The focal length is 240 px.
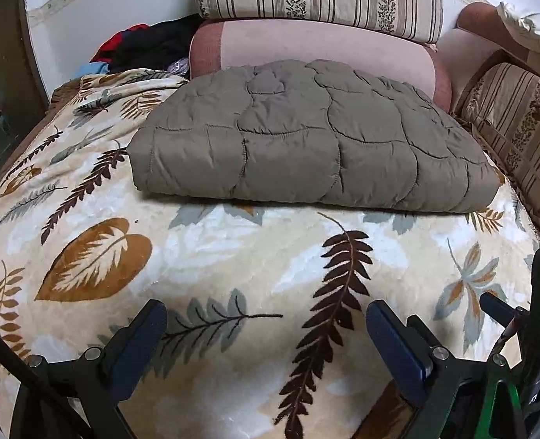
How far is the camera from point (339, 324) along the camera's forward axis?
0.196 metres

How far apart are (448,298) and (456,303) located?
1.4 centimetres

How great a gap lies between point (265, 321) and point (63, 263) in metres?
0.254

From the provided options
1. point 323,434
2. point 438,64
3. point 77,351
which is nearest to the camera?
point 323,434

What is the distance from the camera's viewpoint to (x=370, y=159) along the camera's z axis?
0.233m

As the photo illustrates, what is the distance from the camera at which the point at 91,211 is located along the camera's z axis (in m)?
0.269

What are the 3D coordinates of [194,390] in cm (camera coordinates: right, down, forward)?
(-6.2, 14.0, 15.4)

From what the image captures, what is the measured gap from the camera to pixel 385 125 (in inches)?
9.54

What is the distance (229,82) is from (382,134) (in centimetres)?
22.2

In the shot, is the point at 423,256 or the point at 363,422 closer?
the point at 363,422

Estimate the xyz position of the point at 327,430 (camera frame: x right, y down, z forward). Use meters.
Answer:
(0.048, 0.171, 0.135)

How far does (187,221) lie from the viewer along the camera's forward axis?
273mm

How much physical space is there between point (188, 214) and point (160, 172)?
0.217ft

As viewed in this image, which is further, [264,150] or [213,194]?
[213,194]

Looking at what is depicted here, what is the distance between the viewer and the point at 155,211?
28.0cm

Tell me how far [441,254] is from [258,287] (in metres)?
0.239

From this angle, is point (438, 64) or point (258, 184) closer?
point (258, 184)

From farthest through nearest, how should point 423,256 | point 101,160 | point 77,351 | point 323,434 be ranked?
point 101,160, point 423,256, point 77,351, point 323,434

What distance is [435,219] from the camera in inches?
11.62

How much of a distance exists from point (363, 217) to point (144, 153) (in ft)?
0.879

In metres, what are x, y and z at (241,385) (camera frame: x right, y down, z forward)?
(-0.023, 0.134, 0.160)

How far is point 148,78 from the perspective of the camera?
532 mm

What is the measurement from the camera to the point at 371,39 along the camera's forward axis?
49.4 cm
